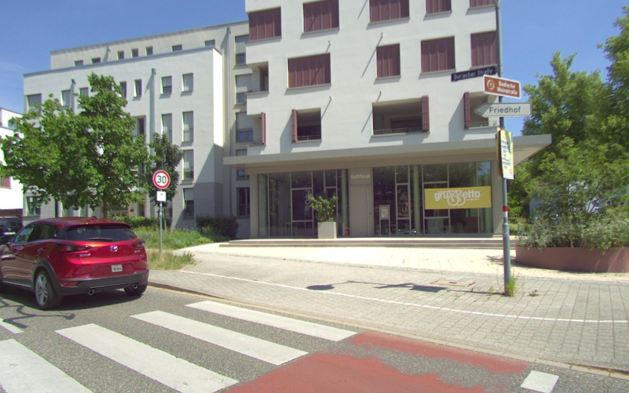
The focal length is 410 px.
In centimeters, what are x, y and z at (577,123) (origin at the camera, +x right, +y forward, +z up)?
(1991, 3203, 534)

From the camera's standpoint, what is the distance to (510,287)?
319 inches

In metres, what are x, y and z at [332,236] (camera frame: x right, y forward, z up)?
(0.84, 19.74, -1.89)

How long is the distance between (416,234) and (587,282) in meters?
11.5

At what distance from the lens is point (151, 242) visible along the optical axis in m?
6.76

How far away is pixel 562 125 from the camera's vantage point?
31118mm

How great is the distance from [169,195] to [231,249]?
8.03 metres

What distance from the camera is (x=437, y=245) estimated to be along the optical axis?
16696 millimetres

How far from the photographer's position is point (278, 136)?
73.2 ft

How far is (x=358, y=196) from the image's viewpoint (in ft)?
69.3

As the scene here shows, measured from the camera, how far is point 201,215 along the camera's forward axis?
99.2 feet

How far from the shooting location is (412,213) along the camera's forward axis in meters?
20.5

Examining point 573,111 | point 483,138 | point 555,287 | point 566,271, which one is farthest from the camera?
point 573,111

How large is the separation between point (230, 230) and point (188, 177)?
7711 mm

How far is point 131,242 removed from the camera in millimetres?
6589

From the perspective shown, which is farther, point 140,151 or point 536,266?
point 140,151

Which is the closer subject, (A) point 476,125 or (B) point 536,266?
(B) point 536,266

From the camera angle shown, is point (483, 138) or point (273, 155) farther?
point (273, 155)

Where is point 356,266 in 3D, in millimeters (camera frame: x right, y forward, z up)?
(1234, 12296, -2043)

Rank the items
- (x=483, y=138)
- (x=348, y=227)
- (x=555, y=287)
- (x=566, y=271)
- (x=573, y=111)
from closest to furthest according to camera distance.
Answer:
1. (x=555, y=287)
2. (x=566, y=271)
3. (x=483, y=138)
4. (x=348, y=227)
5. (x=573, y=111)

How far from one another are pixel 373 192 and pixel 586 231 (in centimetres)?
1105

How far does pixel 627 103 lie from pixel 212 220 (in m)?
24.2

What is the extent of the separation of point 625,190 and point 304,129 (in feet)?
55.3
